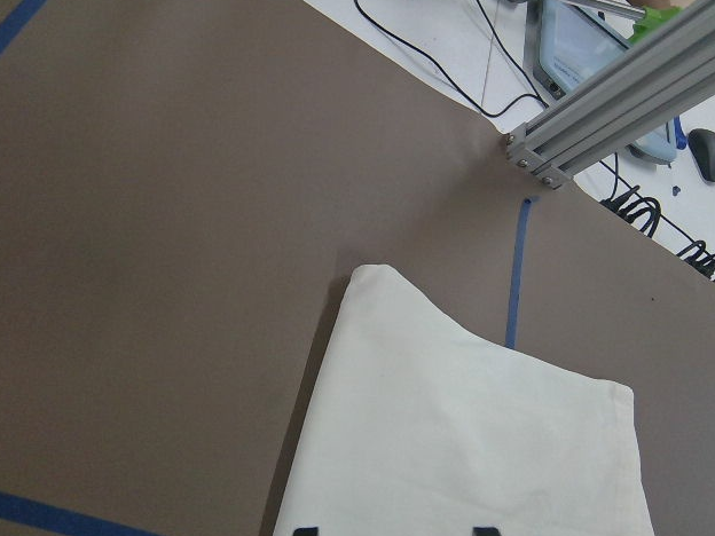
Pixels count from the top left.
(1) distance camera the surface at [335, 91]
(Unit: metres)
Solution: 0.423 metres
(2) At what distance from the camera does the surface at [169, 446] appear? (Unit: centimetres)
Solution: 27.6 centimetres
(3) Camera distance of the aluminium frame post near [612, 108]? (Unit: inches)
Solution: 16.8 inches
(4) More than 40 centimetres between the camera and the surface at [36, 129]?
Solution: no
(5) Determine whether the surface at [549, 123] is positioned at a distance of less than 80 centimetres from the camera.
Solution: yes
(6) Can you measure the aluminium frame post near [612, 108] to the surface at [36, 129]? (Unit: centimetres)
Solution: 40.9 centimetres
